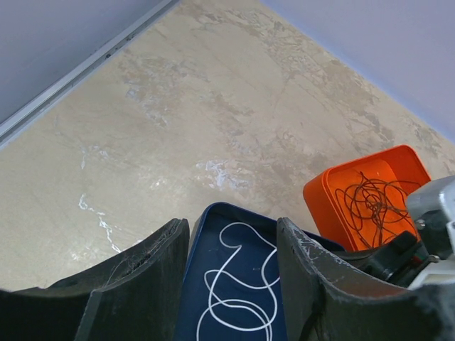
What lateral direction should the gripper take to approach the orange tray seen at (394, 165)?
[A] right [B] left
A
gripper close to the blue tray seen at (208, 252): should it move right or left to line up?
[A] left [B] right
A
Choose down or up: on screen, which way is the orange tray seen at (394, 165) from the blue tray seen at (208, 252)?
[A] up [B] down
A
